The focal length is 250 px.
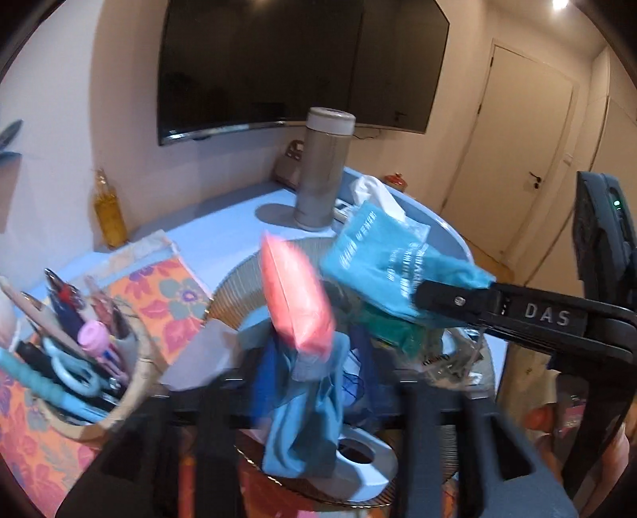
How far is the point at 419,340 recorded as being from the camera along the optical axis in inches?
5.94

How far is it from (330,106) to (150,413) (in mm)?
504

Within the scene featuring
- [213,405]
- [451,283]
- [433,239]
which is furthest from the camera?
[433,239]

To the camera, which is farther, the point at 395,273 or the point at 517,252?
the point at 517,252

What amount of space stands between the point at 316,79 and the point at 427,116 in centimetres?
68.4

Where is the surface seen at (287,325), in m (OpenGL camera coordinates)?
(-0.011, -0.022, -0.090)

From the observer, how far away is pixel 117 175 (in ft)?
0.882

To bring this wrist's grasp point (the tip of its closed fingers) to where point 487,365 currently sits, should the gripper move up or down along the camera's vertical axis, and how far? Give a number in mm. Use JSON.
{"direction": "down", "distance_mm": 65}

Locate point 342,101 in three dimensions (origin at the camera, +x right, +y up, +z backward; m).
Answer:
(0.054, 0.334, -0.416)

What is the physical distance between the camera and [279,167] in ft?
1.719

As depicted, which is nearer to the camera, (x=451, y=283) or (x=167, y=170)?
(x=451, y=283)

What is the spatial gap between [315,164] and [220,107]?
0.164 m

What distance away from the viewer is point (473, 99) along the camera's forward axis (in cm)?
139.6

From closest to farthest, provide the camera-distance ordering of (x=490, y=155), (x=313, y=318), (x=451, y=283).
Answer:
(x=313, y=318) < (x=451, y=283) < (x=490, y=155)

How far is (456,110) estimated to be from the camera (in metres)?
1.258

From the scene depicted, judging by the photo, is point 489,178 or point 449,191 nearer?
point 489,178

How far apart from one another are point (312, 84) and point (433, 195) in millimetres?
1974

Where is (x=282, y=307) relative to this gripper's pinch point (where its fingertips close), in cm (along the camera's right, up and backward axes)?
(-1.3, 1.9, 3.7)

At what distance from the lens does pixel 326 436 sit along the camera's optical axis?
4.49 inches

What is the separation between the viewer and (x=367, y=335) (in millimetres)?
105

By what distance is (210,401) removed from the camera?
2.54 inches

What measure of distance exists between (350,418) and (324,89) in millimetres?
481

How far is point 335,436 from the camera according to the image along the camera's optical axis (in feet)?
0.380

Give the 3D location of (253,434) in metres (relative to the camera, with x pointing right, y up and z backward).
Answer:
(-0.036, -0.098, -0.115)

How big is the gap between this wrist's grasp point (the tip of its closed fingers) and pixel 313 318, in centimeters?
4.1

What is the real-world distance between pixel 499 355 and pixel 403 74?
0.713 m

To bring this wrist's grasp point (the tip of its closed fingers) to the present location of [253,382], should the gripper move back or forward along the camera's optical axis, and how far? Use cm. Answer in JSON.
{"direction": "back", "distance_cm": 5.6}
